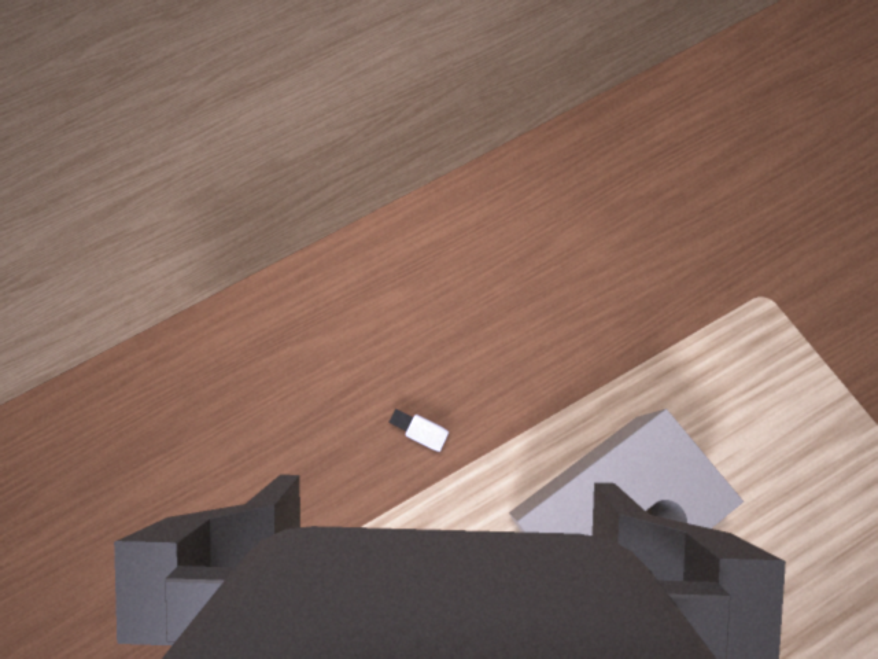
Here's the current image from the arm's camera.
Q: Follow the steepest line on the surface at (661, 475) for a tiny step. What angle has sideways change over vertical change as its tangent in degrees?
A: 90
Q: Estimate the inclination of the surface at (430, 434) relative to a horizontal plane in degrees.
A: 0
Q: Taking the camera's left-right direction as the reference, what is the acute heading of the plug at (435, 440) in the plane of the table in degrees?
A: 26
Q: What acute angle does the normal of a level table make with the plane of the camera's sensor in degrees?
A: 73
